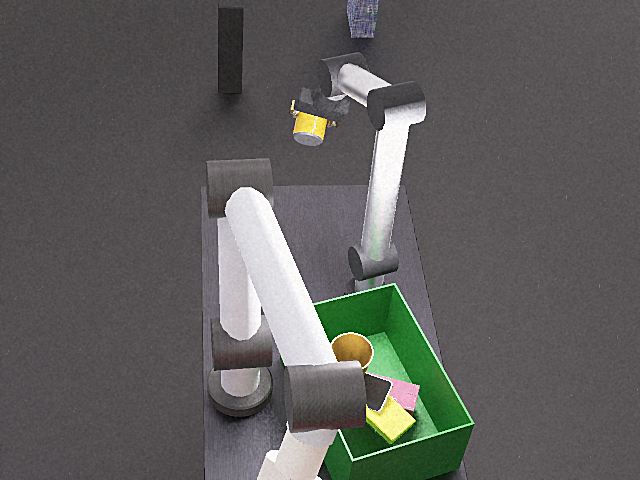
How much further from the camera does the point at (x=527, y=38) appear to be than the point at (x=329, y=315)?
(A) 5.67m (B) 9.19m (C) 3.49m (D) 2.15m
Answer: (D)
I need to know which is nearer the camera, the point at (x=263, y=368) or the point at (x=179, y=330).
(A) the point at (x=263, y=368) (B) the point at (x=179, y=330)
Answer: (A)
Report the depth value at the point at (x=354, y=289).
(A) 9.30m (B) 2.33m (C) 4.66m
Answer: (B)
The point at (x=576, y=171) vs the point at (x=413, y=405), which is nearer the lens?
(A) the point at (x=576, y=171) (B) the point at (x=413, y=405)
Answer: (B)
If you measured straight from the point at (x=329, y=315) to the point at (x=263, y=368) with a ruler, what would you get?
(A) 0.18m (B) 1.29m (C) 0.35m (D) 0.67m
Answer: (A)
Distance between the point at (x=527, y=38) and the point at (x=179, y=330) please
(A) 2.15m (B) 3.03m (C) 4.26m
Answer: (A)
